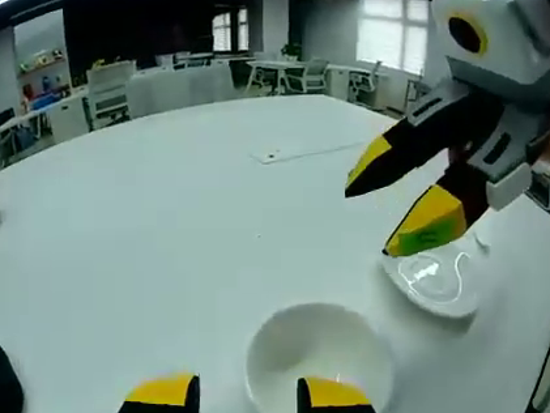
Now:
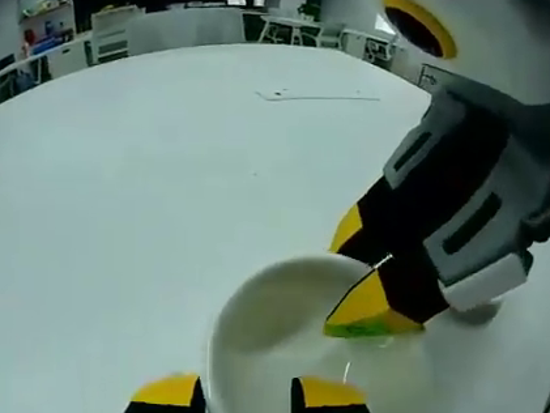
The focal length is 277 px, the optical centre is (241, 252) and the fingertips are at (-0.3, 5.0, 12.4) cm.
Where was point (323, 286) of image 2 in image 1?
[324, 325]
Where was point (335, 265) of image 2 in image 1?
[332, 308]
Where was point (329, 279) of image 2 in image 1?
[328, 319]
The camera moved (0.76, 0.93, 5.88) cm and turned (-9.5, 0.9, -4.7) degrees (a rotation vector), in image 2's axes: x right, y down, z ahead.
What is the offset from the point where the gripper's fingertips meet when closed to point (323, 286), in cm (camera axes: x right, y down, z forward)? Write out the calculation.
Same point in image 1: (324, 325)
Lens distortion: too large to triangulate
Depth by eye ≈ 13.7 cm
Right of the camera = (x - centre x) · depth / focal length = (323 - 241) · 13.7 / 277 = 4.1 cm
Down from the camera = (y - centre y) · depth / focal length = (286 - 252) · 13.7 / 277 = 1.7 cm
Offset = (right, down, depth) - fingertips = (4.1, 1.7, 13.7) - (-0.3, 5.0, 12.4) = (4.4, -3.3, 1.3) cm
Between the fingers? no
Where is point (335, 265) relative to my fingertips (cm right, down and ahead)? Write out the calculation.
Same point in image 1: (332, 308)
Lens distortion: too large to triangulate
Depth by eye ≈ 12.9 cm
Right of the camera ≈ 4.6 cm
Down from the camera ≈ 0.6 cm
Offset = (right, down, depth) - fingertips = (4.6, 0.6, 12.9) - (-0.3, 5.0, 12.4) = (4.9, -4.4, 0.5) cm
Between the fingers? no
